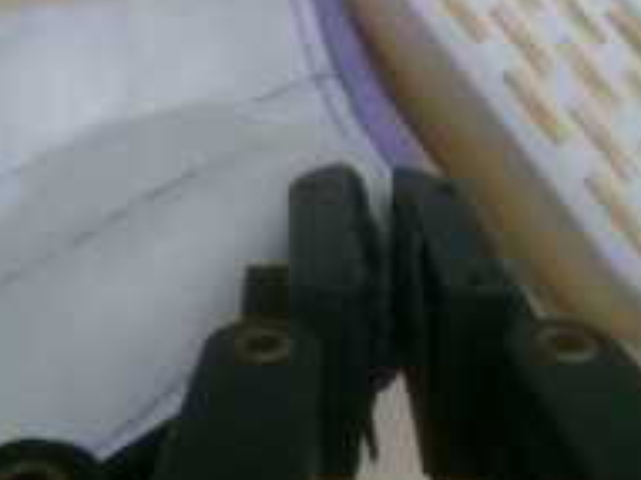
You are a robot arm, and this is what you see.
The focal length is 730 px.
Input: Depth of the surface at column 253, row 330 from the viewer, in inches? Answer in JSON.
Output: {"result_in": 2.9}
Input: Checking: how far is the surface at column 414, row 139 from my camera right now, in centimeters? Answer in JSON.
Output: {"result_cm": 18.2}
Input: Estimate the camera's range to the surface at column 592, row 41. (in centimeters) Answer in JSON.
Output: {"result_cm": 18.1}
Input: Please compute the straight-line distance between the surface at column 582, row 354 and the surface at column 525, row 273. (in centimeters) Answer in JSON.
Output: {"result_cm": 11.1}
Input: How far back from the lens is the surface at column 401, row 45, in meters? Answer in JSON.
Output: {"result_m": 0.173}
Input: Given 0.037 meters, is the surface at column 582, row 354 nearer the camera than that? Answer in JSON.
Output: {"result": false}
